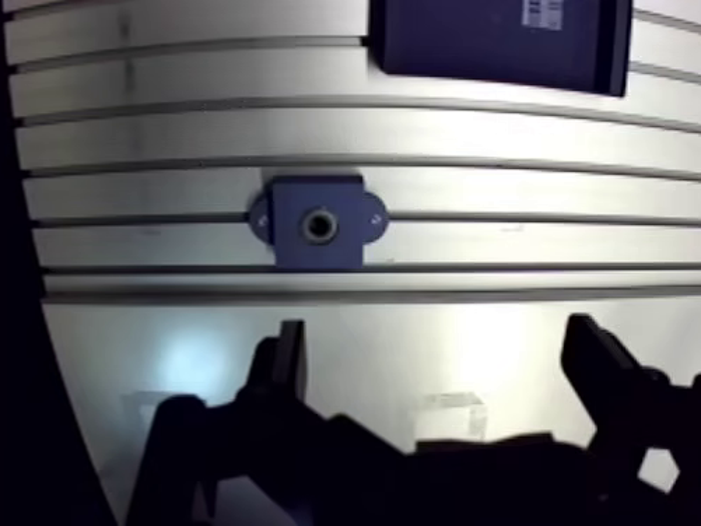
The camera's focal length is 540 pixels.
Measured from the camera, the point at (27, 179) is 43.5 centimeters away.
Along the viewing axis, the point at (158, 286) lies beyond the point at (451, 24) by 9.3 centimeters.
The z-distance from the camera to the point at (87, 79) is 40.2 centimeters.
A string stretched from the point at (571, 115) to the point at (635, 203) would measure 11.4 centimeters.
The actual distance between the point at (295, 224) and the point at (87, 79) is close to 22.4 centimeters.
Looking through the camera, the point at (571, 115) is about 44.0 centimeters away.
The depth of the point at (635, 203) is 47.1 centimeters.
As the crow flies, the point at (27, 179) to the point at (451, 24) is 40.2 centimeters.
